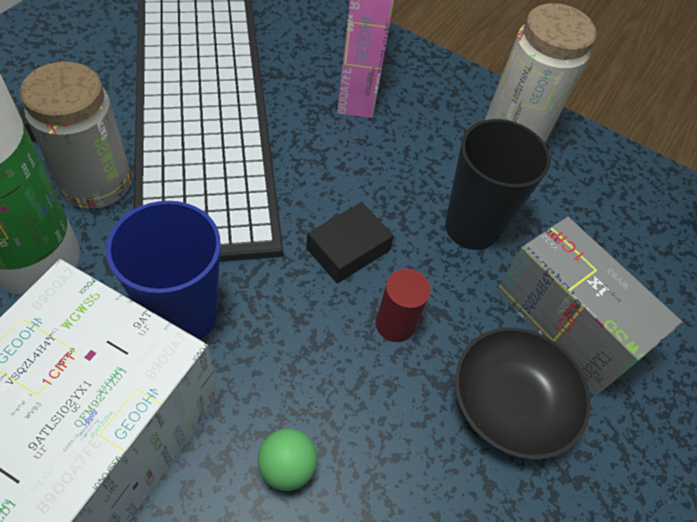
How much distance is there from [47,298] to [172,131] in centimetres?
25.1

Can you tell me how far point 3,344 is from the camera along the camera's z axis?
401mm

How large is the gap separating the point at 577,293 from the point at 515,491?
0.525ft

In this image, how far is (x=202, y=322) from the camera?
0.49m

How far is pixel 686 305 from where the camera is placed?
0.59m

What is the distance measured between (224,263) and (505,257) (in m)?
0.26

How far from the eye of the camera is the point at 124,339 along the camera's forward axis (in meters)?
0.41

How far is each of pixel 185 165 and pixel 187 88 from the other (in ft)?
0.34

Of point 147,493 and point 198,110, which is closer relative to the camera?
point 147,493

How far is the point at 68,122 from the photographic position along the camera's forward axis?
0.49m

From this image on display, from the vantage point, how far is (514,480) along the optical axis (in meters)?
0.48

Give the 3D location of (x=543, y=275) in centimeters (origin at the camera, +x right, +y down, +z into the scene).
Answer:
(15.8, 1.2, 51.1)

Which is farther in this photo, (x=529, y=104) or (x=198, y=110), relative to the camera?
(x=198, y=110)

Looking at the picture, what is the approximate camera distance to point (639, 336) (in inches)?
18.88

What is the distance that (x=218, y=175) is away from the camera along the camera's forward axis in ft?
1.95

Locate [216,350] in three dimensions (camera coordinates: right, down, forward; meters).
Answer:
(-0.108, 0.073, 0.518)
